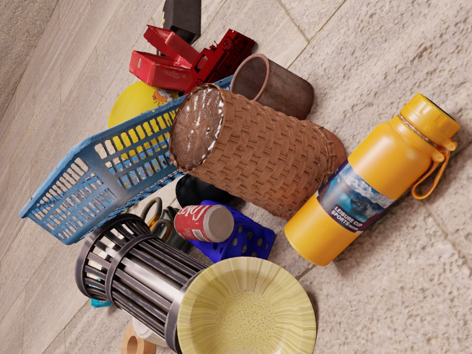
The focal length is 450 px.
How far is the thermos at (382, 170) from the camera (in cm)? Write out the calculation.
Opposite edges: (446, 112), (308, 260)
Real span across the view ≈ 24.7 cm
Apparent span = √((446 - 308)² + (260 - 112)²) = 202 px
Depth = focal length × real span / apparent span = 450 × 24.7 / 202 = 55.0 cm
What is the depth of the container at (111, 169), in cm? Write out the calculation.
Opposite edges: (19, 215), (174, 116)
Real span across the view ≈ 29.8 cm
Apparent span = √((174 - 19)² + (215 - 116)²) = 184 px
Depth = focal length × real span / apparent span = 450 × 29.8 / 184 = 72.9 cm
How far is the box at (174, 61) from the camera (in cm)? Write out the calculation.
Opposite edges: (130, 60), (193, 76)
Real span across the view ≈ 14.9 cm
Apparent span = √((193 - 130)² + (76 - 60)²) = 65 px
Depth = focal length × real span / apparent span = 450 × 14.9 / 65 = 103.2 cm
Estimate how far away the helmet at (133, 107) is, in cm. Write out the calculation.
Opposite edges: (147, 85), (123, 160)
Real span across the view ≈ 18.6 cm
Apparent span = √((147 - 123)² + (160 - 85)²) = 79 px
Depth = focal length × real span / apparent span = 450 × 18.6 / 79 = 105.9 cm
